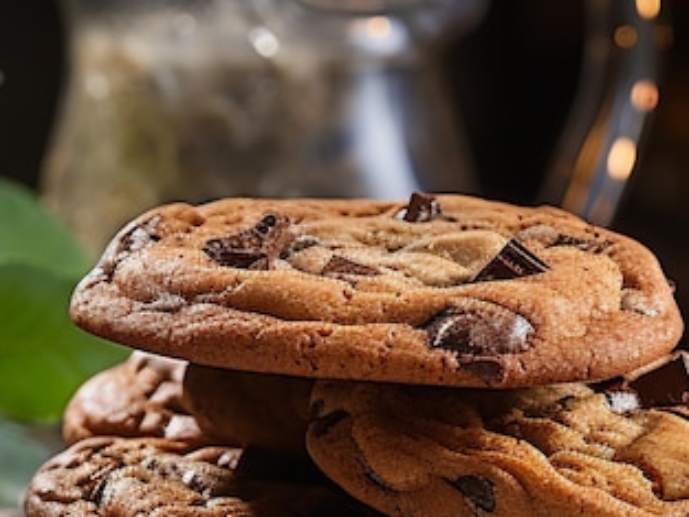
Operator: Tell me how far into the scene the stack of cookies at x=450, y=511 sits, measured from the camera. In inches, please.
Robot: 20.2
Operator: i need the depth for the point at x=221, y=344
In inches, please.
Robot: 20.2
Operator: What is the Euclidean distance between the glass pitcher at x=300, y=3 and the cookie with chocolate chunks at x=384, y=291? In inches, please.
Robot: 9.4
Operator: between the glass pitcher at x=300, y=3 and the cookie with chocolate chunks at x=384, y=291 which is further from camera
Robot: glass pitcher
